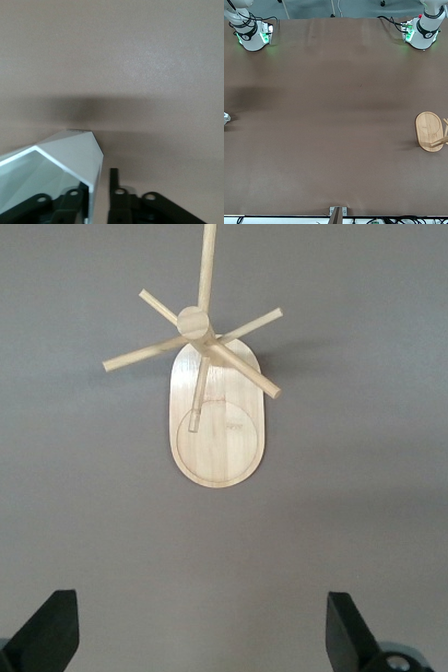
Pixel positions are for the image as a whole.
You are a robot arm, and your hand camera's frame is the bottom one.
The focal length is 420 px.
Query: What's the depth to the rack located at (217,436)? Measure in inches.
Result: 24.1 inches.
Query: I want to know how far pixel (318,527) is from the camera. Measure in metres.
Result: 0.632 metres.
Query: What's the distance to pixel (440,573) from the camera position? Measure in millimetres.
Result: 633 millimetres.
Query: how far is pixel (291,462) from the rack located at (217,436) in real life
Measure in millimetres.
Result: 116 millimetres.
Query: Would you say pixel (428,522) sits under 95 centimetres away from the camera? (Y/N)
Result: Y.
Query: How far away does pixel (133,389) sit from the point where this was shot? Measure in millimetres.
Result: 620 millimetres.
